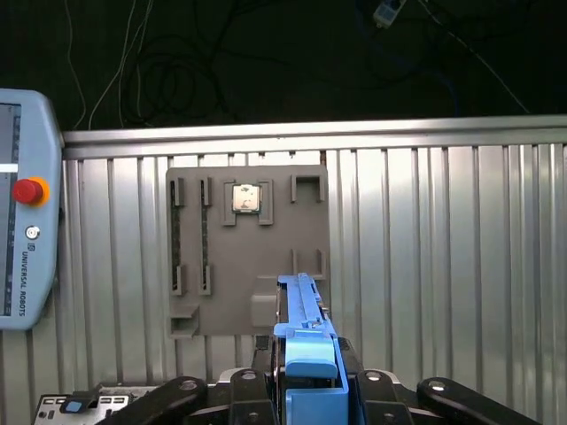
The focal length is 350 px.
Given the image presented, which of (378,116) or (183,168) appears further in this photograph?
(378,116)

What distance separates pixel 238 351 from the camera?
1.517 ft

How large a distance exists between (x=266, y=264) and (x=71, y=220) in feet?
0.87

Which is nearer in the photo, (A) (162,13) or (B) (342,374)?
(B) (342,374)

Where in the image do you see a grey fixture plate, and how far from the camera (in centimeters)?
(248,258), 45.0 centimeters

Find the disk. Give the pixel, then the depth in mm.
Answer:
(301,318), 163 mm

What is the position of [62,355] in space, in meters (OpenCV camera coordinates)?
(-0.296, 0.185, 0.464)

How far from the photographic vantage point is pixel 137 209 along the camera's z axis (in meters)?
0.46

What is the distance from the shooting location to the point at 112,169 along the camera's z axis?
461 millimetres

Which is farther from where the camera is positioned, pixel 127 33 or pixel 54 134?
pixel 127 33

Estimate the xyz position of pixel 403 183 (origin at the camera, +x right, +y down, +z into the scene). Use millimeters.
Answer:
(157, -44, 458)

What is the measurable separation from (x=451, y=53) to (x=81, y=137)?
1.32 metres

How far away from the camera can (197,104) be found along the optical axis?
1.29m

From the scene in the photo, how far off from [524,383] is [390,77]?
1.11 meters

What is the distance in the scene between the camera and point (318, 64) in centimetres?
128.7

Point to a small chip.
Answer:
[246, 199]

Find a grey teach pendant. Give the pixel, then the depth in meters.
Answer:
(21, 221), 0.423 meters

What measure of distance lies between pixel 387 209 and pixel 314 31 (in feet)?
3.49

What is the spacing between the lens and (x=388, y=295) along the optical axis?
461mm

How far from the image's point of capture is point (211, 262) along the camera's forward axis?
17.73 inches

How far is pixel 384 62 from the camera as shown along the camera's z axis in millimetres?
1289
